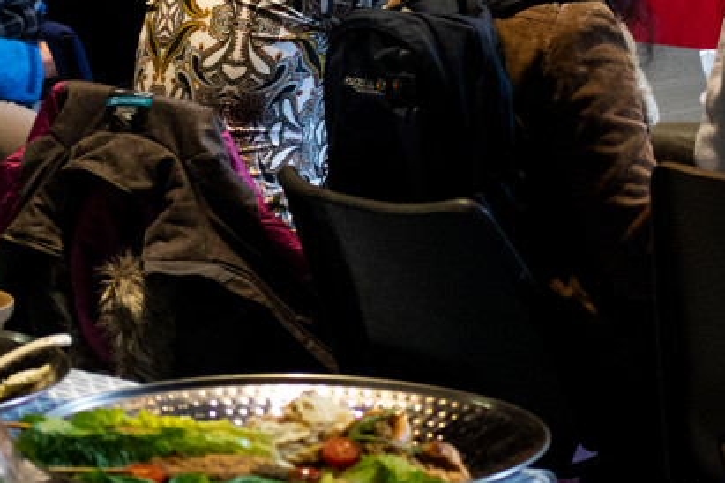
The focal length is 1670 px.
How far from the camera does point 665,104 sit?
351 cm

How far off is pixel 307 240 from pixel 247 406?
805mm

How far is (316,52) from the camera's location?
264 cm

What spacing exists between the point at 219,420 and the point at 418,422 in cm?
15

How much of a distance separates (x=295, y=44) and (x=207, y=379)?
1364mm

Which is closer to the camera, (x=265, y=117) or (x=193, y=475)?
(x=193, y=475)

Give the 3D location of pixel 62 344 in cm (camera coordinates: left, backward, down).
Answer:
(24, -133, 8)

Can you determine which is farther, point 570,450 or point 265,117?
point 265,117

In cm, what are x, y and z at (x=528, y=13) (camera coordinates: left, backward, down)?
(-21, -216, -29)

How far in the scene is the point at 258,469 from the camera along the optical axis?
3.64ft

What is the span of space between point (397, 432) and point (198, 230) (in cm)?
109

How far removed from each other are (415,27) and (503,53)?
6.6 inches

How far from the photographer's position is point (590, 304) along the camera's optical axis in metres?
2.13

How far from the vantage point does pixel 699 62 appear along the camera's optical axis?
12.7ft

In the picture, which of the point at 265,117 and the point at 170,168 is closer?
the point at 170,168

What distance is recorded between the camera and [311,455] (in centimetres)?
116

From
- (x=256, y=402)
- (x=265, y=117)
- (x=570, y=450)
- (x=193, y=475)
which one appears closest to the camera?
(x=193, y=475)

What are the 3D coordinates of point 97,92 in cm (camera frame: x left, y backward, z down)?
(38, -234, -21)

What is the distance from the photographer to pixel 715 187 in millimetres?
1710

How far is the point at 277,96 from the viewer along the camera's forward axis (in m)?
2.63

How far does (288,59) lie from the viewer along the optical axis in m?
2.60

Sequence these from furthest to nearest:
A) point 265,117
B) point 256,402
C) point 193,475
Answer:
point 265,117 > point 256,402 > point 193,475

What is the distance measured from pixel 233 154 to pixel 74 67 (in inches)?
74.1
